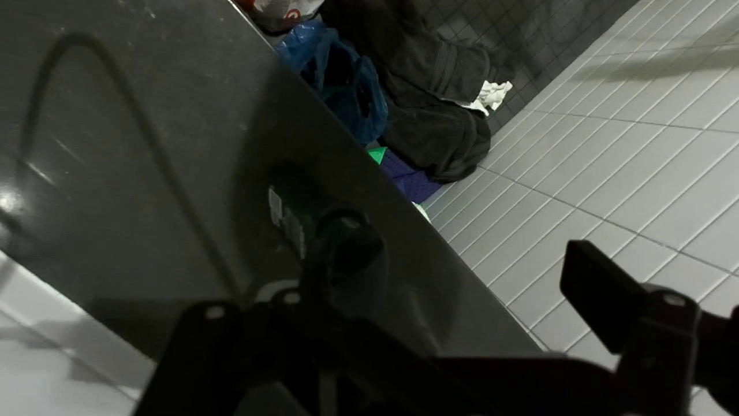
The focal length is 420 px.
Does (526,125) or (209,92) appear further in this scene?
(526,125)

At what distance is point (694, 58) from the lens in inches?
35.81

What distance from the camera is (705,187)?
0.66m

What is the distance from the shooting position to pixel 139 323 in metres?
0.30

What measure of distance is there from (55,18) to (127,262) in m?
0.15

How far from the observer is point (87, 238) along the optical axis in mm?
274

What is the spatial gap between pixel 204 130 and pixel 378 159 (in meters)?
0.96

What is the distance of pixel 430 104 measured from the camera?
1.19 metres

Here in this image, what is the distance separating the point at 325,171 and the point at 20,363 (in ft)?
0.66

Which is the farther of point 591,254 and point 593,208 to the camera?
point 593,208

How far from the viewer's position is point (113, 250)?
280mm

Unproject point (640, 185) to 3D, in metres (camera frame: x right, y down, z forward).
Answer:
(0.483, -0.041, 0.757)

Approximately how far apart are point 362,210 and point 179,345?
0.704 feet

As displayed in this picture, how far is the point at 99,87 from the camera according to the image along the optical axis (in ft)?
0.82

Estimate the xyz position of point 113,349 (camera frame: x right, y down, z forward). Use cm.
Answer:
(-17.3, 9.5, 28.6)

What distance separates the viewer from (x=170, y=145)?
26.7 centimetres

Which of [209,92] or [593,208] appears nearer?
[209,92]
